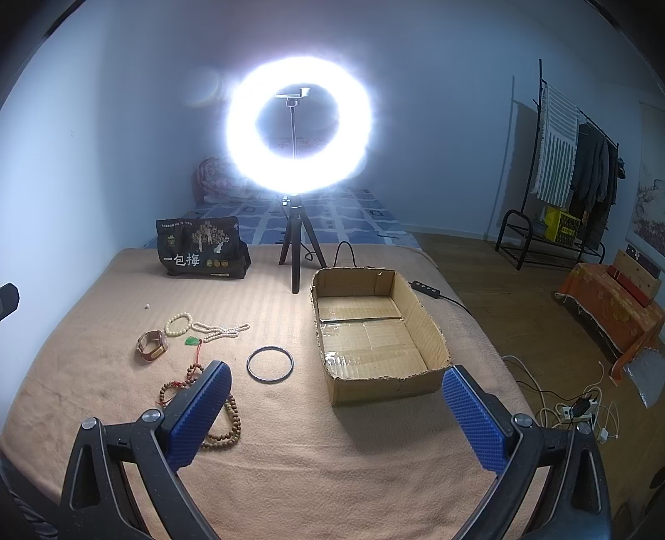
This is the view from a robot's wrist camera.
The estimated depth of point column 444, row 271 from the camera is 140.5 cm.
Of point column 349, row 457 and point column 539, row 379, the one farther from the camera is point column 539, row 379.
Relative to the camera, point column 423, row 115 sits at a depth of 142.6 cm.
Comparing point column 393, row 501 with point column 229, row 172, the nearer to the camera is point column 393, row 501.
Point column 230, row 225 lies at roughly 51.0 cm from the camera.
